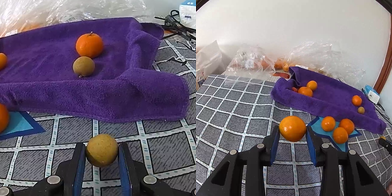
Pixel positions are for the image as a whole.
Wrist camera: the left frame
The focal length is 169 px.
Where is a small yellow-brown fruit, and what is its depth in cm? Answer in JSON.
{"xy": [102, 150], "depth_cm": 10.7}
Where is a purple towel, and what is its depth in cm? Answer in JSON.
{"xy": [57, 89], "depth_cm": 16.3}
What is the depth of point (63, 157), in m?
0.14
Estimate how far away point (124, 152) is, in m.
0.10
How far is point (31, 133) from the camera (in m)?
0.17
